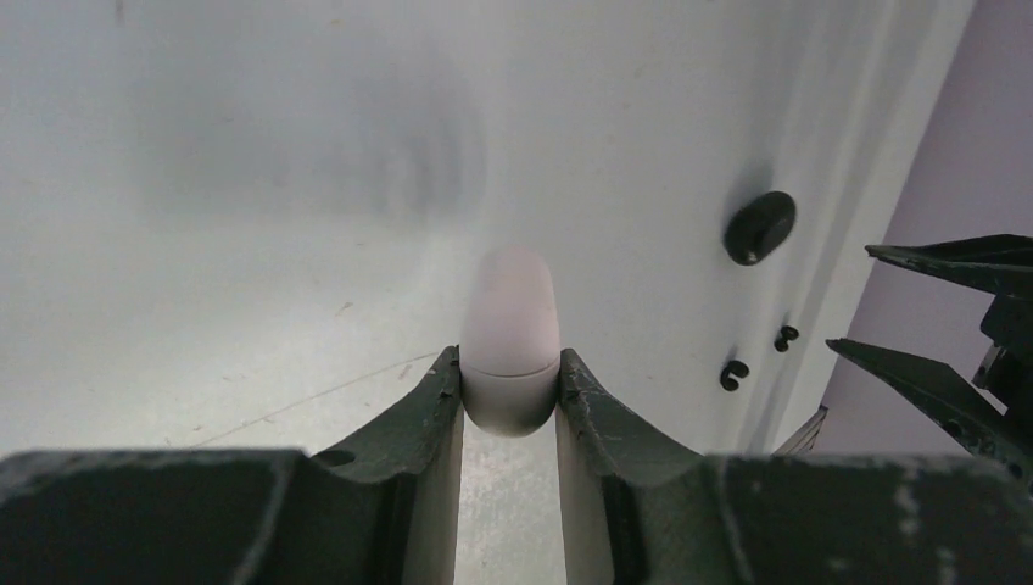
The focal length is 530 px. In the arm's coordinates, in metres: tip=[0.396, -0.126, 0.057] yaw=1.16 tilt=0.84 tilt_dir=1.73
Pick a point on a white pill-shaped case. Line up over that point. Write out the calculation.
White pill-shaped case: pixel (513, 329)
Going straight down, the gripper lands at: (418, 303)
Error right in the picture ~ -0.014 m, after correcting for the viewing angle (in raw pixels, the point is right of the landing spot)
Error up in the picture ~ 0.022 m, after correcting for the viewing angle (in raw pixels, the point is below the landing spot)
Picture right, in the arm's axes = (cos(yaw), sin(yaw)) = (cos(1.16), sin(1.16)) = (0.399, 0.917)
Picture up, in the arm's axes = (-sin(yaw), cos(yaw)) = (-0.917, 0.399)
Move = error right * picture right + error up * picture up = -0.014 * (0.399, 0.917) + 0.022 * (-0.917, 0.399) = (-0.026, -0.004) m
New position = tip + move = (0.396, -0.126) + (-0.026, -0.004) = (0.370, -0.130) m
Length of the move = sqrt((-0.026)**2 + (-0.004)**2) = 0.026 m
Lined up before moving (within 0.02 m)? 0.026 >= 0.02, so no
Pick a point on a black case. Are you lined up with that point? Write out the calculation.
Black case: pixel (760, 227)
Going straight down, the gripper lands at: (418, 303)
Error right in the picture ~ 0.238 m
Error up in the picture ~ -0.026 m, after correcting for the viewing angle (in raw pixels, the point is above the landing spot)
Picture right, in the arm's axes = (cos(yaw), sin(yaw)) = (cos(1.16), sin(1.16)) = (0.399, 0.917)
Picture up, in the arm's axes = (-sin(yaw), cos(yaw)) = (-0.917, 0.399)
Move = error right * picture right + error up * picture up = 0.238 * (0.399, 0.917) + (-0.026) * (-0.917, 0.399) = (0.119, 0.208) m
New position = tip + move = (0.396, -0.126) + (0.119, 0.208) = (0.515, 0.082) m
Length of the move = sqrt(0.119**2 + 0.208**2) = 0.240 m
Lined up (within 0.02 m)? 0.240 >= 0.02, so no
